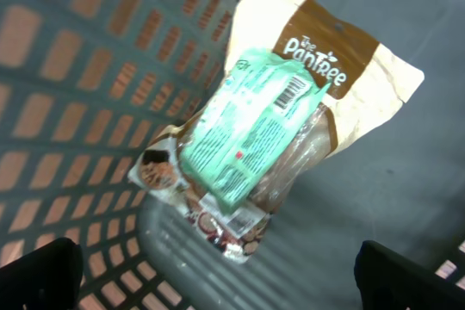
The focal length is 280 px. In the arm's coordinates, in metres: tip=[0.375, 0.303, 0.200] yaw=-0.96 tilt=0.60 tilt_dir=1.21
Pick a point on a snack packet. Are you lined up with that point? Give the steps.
Snack packet: at (347, 60)
Spot straight below the gripper: (272, 201)
Offset right in the image ≈ 0.055 m
Offset up in the image ≈ 0.109 m
Image right, in the arm's axes = (cos(yaw), sin(yaw)) = (cos(-0.96), sin(-0.96)) = (0.574, -0.819)
Image up, in the arm's axes = (-sin(yaw), cos(yaw)) = (0.819, 0.574)
Move = offset right * image right + offset up * image up = 0.055 * (0.574, -0.819) + 0.109 * (0.819, 0.574) = (0.121, 0.018) m
Target = tip + move = (0.375, 0.303) + (0.121, 0.018) = (0.496, 0.321) m
Length of the move = sqrt(0.121^2 + 0.018^2) = 0.122 m
Lined up (within 0.02 m)? 0.122 >= 0.02, so no
